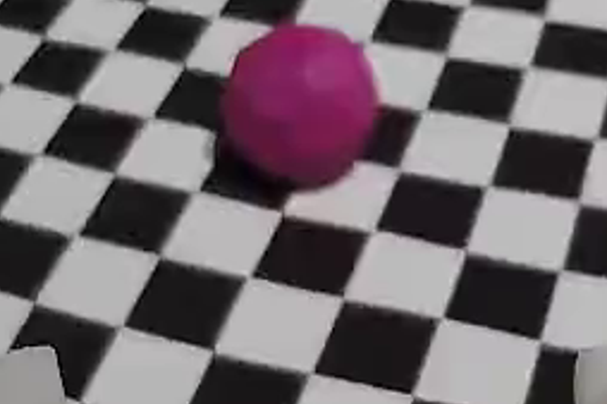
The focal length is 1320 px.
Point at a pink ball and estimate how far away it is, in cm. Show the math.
Pixel: (302, 94)
Opposite edges: (276, 178), (326, 29)
Apparent size = √((326 − 276)² + (178 − 29)²) = 157 px
Physical size ≈ 3.3 cm
Distance = focal length × physical size / apparent size = 1320 × 3.3 / 157 = 27.7 cm
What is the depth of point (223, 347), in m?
0.250
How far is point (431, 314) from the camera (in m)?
0.258
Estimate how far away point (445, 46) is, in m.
0.320
